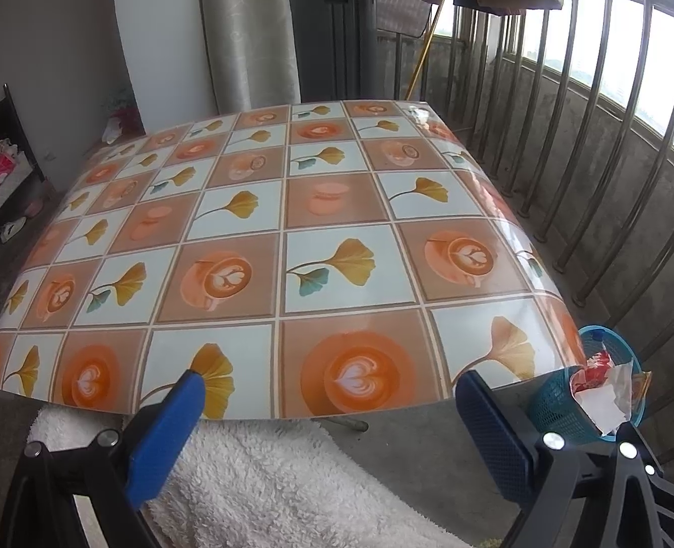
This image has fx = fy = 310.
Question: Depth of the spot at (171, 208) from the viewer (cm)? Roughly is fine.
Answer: The spot at (171, 208) has a depth from the camera of 31 cm.

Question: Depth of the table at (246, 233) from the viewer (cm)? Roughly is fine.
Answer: The table at (246, 233) has a depth from the camera of 27 cm.

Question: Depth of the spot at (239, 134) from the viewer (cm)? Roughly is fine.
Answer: The spot at (239, 134) has a depth from the camera of 44 cm.

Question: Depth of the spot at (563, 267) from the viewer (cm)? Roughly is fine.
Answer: The spot at (563, 267) has a depth from the camera of 84 cm.

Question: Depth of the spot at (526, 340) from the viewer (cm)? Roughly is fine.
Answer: The spot at (526, 340) has a depth from the camera of 18 cm.

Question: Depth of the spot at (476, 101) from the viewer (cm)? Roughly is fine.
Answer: The spot at (476, 101) has a depth from the camera of 123 cm.

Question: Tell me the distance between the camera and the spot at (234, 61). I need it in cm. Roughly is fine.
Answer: From where the picture was taken, the spot at (234, 61) is about 70 cm away.

